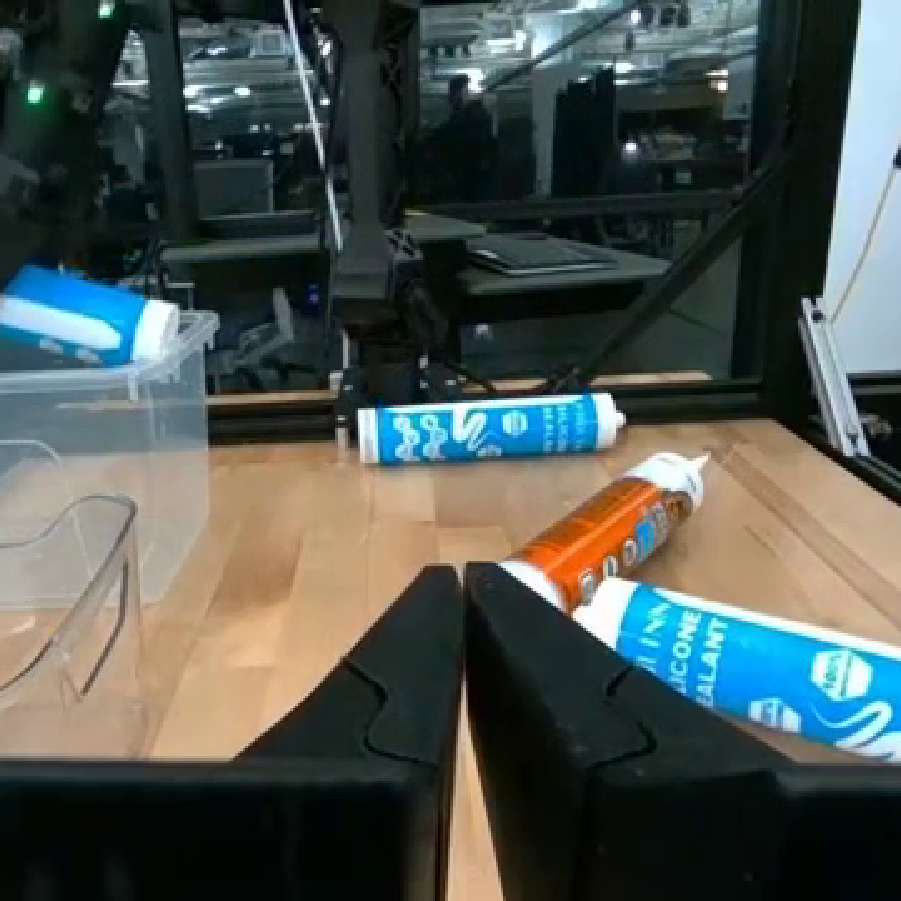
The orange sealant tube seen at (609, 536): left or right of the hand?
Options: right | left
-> right
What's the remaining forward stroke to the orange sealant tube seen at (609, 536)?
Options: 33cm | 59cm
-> 33cm
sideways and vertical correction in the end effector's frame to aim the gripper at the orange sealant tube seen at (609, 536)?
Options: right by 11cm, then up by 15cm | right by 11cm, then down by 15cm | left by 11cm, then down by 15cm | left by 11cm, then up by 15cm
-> right by 11cm, then down by 15cm
